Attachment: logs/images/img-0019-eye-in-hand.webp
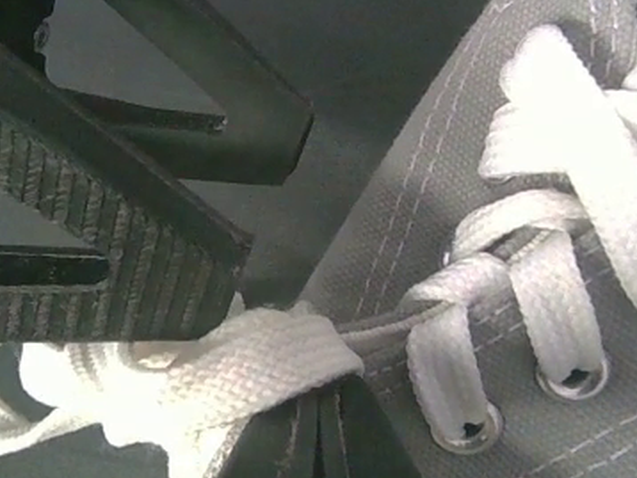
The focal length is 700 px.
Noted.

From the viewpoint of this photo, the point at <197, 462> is 9.6 cm away.
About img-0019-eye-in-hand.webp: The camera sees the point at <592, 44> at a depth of 9.5 cm.
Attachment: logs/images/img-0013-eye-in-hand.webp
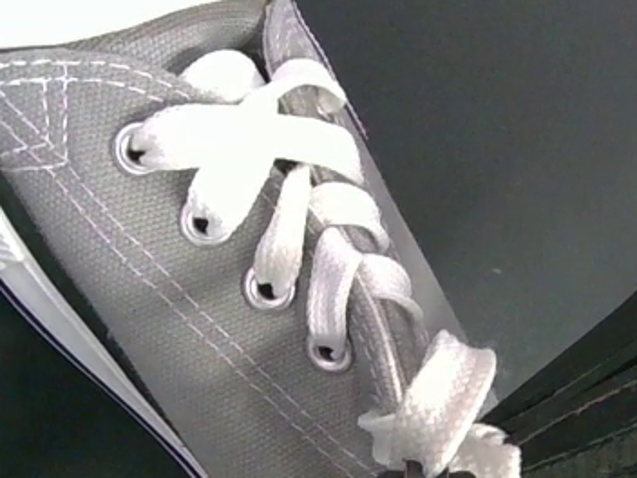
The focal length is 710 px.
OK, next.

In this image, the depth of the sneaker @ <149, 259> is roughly 12.7 cm.
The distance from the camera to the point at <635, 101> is 30.4 cm.
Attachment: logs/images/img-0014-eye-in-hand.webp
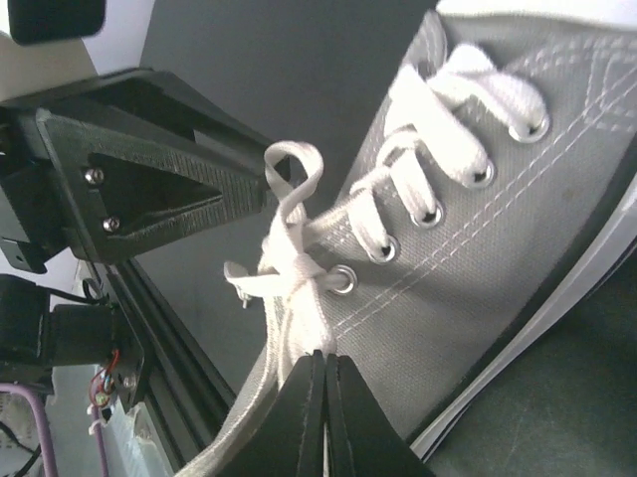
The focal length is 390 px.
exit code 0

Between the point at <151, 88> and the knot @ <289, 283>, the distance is 11.6 cm.
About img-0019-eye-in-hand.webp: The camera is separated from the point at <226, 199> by 18.9 cm.
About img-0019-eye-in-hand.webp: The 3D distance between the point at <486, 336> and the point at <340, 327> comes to 2.0 cm.
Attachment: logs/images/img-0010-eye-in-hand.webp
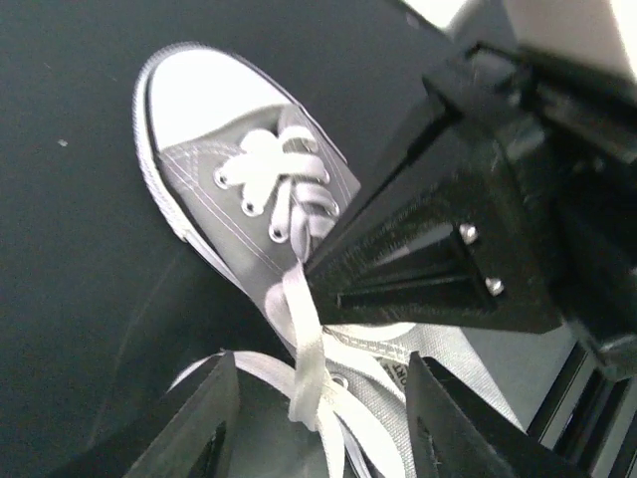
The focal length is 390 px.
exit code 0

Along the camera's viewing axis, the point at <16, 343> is 15.8 cm out.
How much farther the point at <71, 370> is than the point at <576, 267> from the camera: 6.3 cm.
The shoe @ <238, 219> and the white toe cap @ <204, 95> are 6.4 cm apart.
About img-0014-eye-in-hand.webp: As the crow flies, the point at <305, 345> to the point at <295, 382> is 4.3 cm.
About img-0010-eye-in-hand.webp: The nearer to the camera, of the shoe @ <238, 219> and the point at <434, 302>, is the point at <434, 302>.
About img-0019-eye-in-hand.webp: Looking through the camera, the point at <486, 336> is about 9.1 cm away.
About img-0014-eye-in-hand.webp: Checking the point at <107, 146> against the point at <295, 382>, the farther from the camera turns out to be the point at <107, 146>.
